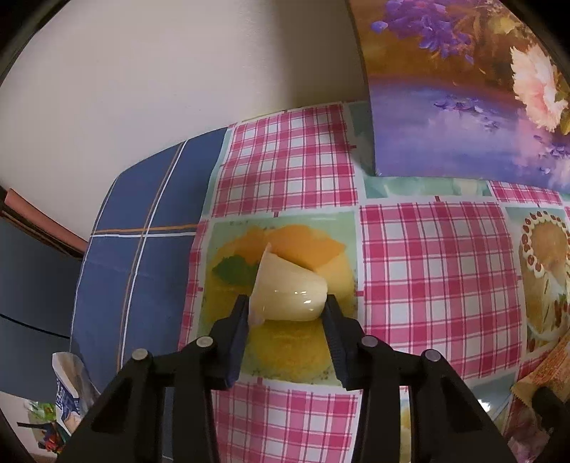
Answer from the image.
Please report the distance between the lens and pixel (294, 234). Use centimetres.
The depth is 15.2 cm.

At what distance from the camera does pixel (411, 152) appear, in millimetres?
It's roughly 123 mm from the lens.

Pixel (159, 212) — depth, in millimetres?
Maybe 217 mm.

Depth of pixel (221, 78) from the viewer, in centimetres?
Its depth is about 18.4 cm.

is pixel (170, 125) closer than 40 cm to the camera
yes

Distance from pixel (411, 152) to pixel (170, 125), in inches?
roughly 11.5 in

